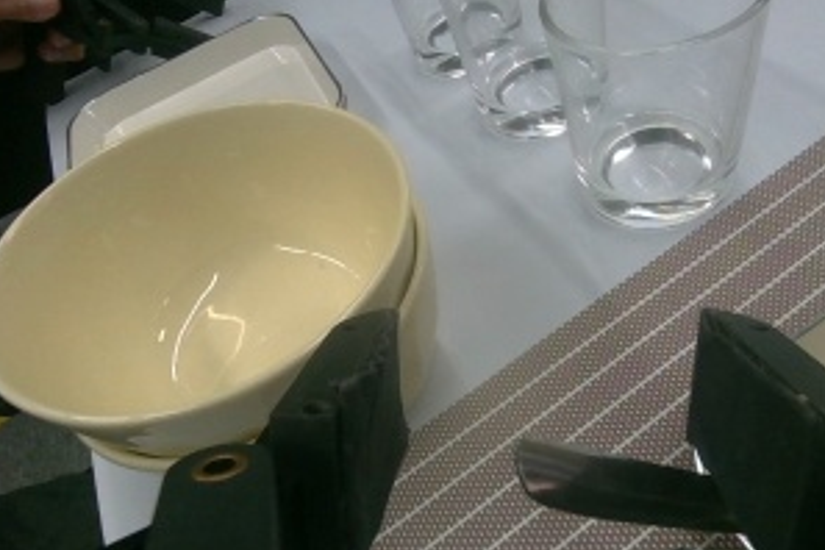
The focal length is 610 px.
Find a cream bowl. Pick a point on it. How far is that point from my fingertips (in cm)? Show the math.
Where the fingertips would meet: pixel (538, 358), depth ≈ 11.2 cm
Cream bowl: pixel (187, 262), depth ≈ 22.0 cm
Forward = object depth − fingertip depth = 22.0 − 11.2 = 10.8 cm
Right of the fingertips ≈ -11.9 cm
Down from the fingertips ≈ -2.7 cm
Total distance = √(forward² + right² + down²) = √(10.8² + (-11.9)² + (-2.7)²) = 16.3 cm
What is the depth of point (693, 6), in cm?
22.2
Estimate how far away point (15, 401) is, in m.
0.139
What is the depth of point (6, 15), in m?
0.357
